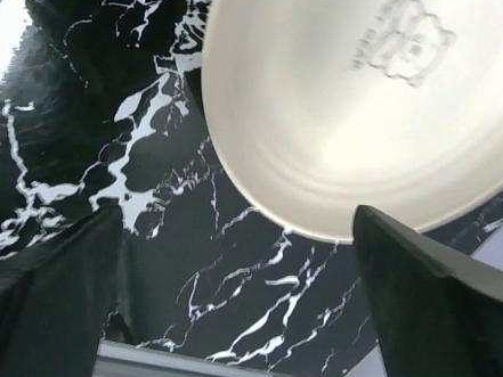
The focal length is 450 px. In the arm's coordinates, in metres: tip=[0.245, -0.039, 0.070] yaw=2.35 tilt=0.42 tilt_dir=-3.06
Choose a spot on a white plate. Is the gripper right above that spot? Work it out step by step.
White plate: at (403, 42)
Spot straight below the gripper: (197, 125)
Offset right in the image ≈ 0.100 m
Offset up in the image ≈ 0.030 m
Image right, in the arm's axes = (cos(yaw), sin(yaw)) = (cos(2.35), sin(2.35)) = (-0.703, 0.711)
Image up, in the arm's axes = (-sin(yaw), cos(yaw)) = (-0.711, -0.703)
Move = offset right * image right + offset up * image up = 0.100 * (-0.703, 0.711) + 0.030 * (-0.711, -0.703) = (-0.092, 0.050) m
Goal = tip + move = (0.245, -0.039) + (-0.092, 0.050) = (0.153, 0.011) m
Length of the move = sqrt((-0.092)^2 + 0.050^2) = 0.105 m
Lined up (within 0.02 m)? 0.105 >= 0.02, so no
